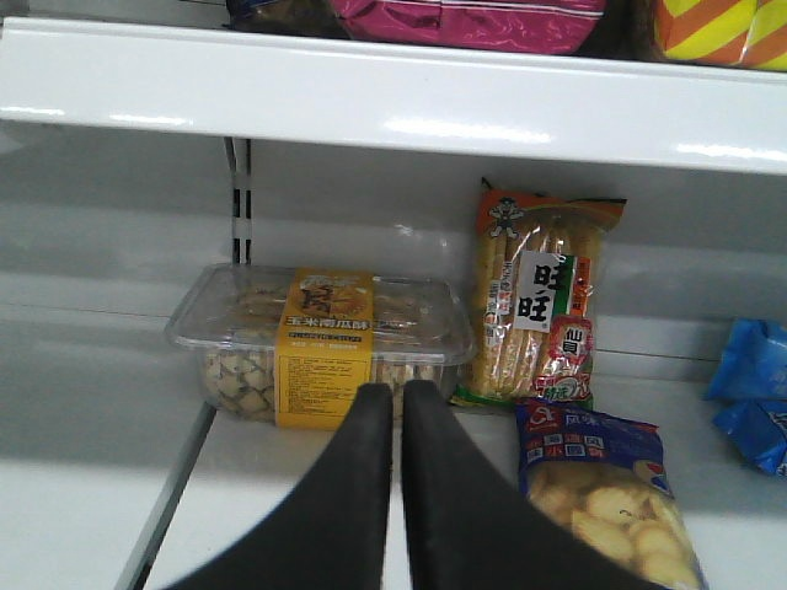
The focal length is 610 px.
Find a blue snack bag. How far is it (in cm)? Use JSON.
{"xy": [753, 369], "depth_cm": 54.9}
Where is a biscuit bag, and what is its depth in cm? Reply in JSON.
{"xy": [536, 242], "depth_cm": 53.5}
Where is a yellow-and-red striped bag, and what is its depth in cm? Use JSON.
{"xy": [742, 33], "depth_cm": 22.4}
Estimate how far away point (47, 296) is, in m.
0.62
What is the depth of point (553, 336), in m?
0.54
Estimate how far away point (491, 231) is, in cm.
54.3
